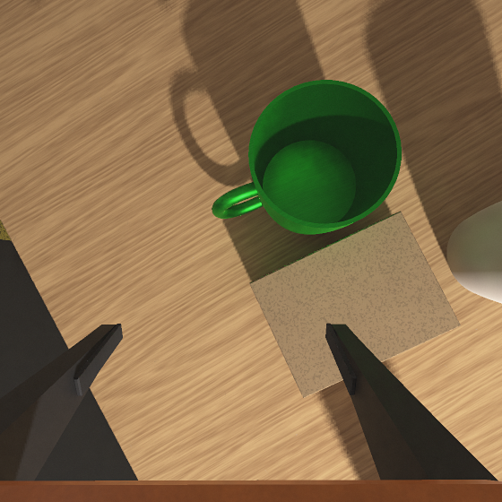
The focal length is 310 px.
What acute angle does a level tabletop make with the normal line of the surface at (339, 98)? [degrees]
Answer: 1°
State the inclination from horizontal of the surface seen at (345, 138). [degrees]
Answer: 85°
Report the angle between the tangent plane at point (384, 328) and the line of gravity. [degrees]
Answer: 90°
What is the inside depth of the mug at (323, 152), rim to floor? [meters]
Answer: 0.077 m
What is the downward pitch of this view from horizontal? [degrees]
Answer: 85°
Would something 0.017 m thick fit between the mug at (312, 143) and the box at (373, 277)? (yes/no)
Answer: no
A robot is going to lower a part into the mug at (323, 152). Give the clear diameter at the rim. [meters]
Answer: 0.091 m
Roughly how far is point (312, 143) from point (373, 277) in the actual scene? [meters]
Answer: 0.129 m
